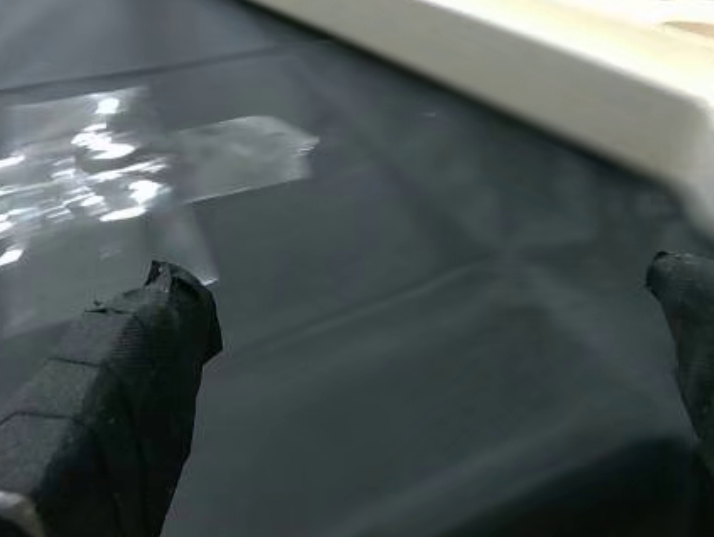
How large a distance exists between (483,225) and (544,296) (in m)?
0.04

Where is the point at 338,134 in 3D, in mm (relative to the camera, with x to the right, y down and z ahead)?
(-7, -55, 282)

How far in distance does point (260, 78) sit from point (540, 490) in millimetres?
232

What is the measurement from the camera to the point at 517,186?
0.825ft

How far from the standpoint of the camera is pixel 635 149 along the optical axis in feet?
0.83

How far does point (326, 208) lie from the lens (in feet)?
0.79

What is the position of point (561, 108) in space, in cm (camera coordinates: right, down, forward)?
(8.3, -6.4, 27.3)

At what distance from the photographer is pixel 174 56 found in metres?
0.34

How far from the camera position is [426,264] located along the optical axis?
0.22m

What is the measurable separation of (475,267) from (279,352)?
6.8cm

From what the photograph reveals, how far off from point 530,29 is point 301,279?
0.489 feet

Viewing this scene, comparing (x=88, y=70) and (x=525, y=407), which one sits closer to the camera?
(x=525, y=407)

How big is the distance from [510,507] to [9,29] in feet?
1.16

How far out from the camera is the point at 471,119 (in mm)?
293

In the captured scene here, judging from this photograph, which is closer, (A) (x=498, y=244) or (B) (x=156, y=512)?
(B) (x=156, y=512)

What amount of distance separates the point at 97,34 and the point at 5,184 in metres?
0.15

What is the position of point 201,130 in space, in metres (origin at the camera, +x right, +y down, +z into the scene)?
(-0.063, -0.056, 0.283)

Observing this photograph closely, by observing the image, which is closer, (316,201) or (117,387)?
(117,387)

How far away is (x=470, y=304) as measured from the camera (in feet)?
0.67

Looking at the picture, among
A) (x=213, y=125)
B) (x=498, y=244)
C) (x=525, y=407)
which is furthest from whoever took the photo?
(x=213, y=125)

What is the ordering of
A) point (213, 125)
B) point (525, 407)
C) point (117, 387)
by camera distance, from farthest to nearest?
point (213, 125)
point (525, 407)
point (117, 387)

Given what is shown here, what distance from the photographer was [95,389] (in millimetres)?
71

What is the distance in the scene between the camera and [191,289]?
0.325 feet
